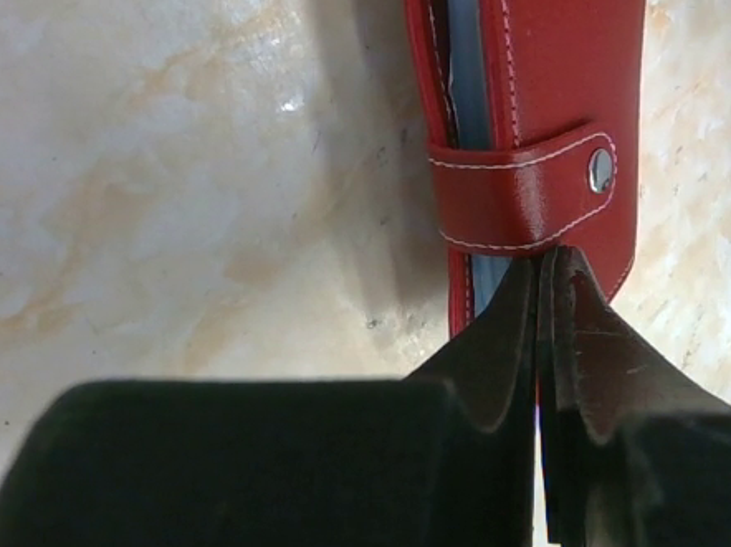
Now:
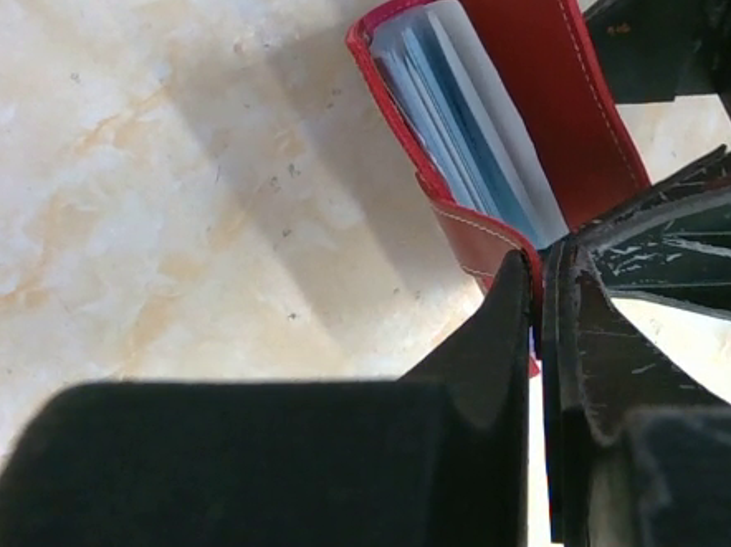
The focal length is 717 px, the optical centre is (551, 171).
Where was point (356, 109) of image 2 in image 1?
hidden
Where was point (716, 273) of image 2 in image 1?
moved
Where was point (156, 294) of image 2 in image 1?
[217, 305]
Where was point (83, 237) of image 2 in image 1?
[128, 230]
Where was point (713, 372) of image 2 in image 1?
[729, 352]
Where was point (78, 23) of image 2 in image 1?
out of view
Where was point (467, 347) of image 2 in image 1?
on the gripper
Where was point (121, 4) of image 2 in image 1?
out of view
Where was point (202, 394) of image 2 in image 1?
on the gripper
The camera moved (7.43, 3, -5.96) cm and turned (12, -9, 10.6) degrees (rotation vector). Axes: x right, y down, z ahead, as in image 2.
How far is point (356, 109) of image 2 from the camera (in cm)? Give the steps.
In image 1: hidden, so can't triangulate
Depth by eye ≈ 23.2 cm
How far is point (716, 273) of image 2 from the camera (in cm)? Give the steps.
In image 1: it moved, so can't triangulate
Depth by eye ≈ 19.0 cm
